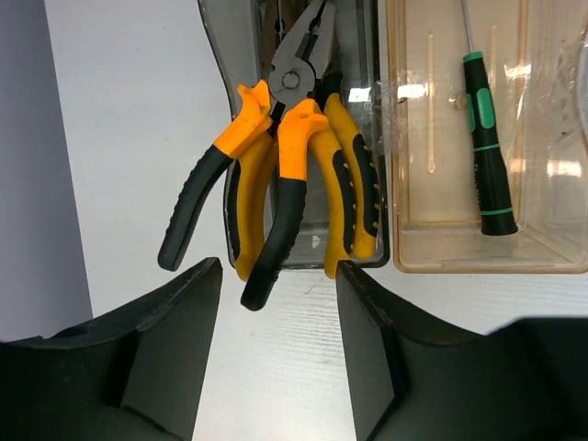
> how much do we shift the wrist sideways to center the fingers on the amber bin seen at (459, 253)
8.7 cm right, roughly.
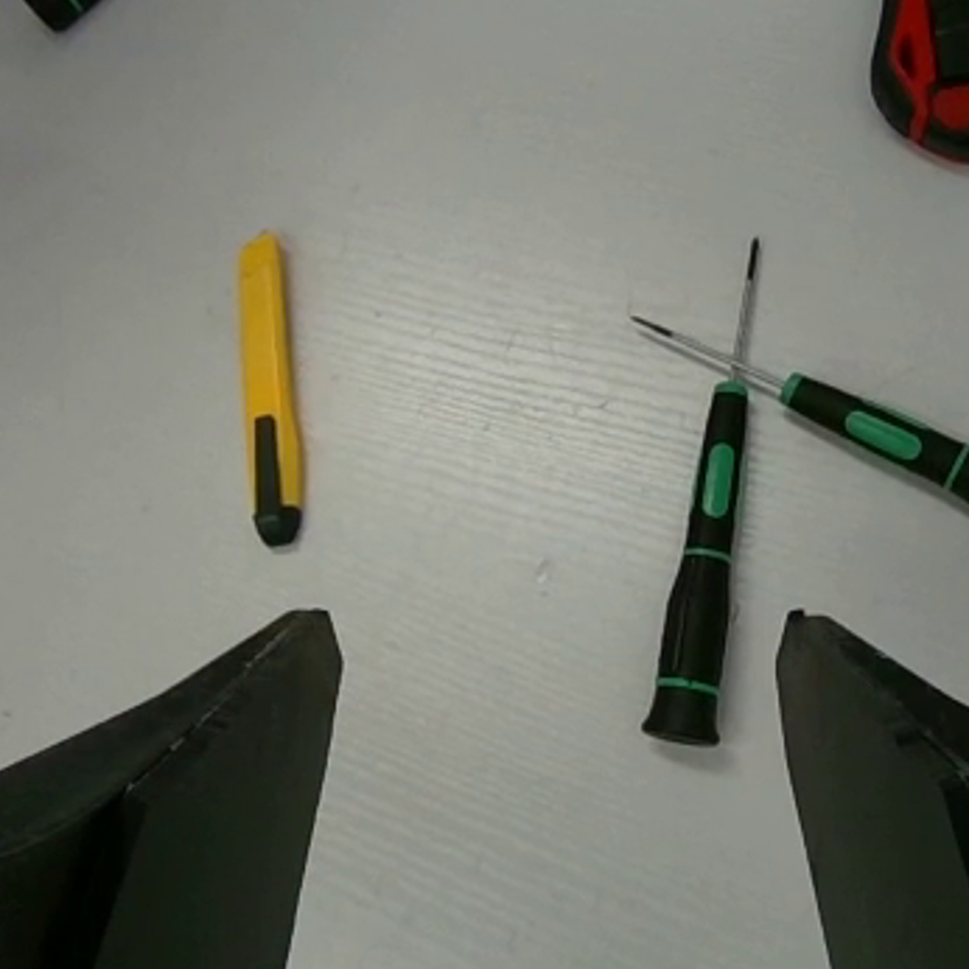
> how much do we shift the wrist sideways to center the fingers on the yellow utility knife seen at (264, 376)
8.7 cm left, roughly.
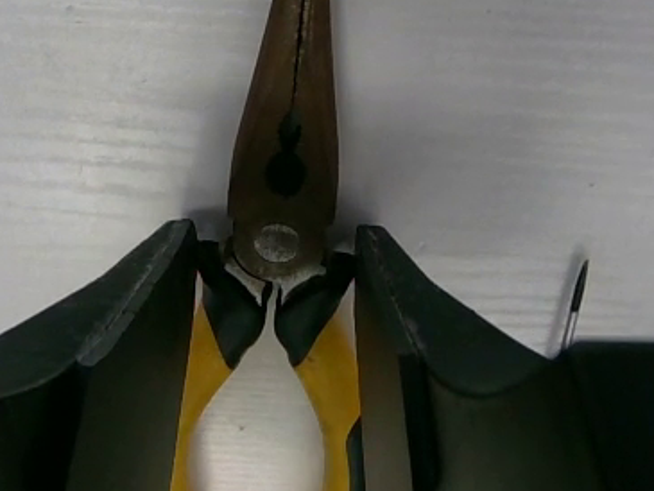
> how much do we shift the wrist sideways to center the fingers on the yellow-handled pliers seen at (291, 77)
0.4 cm right, roughly.
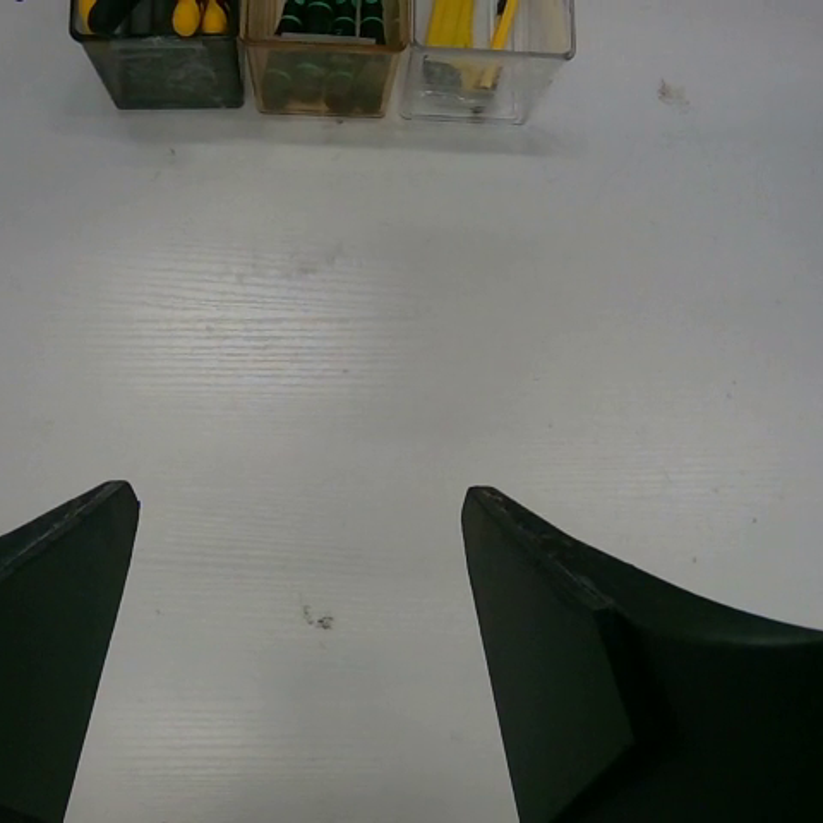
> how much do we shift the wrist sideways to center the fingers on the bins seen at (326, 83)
0.6 cm right, roughly.
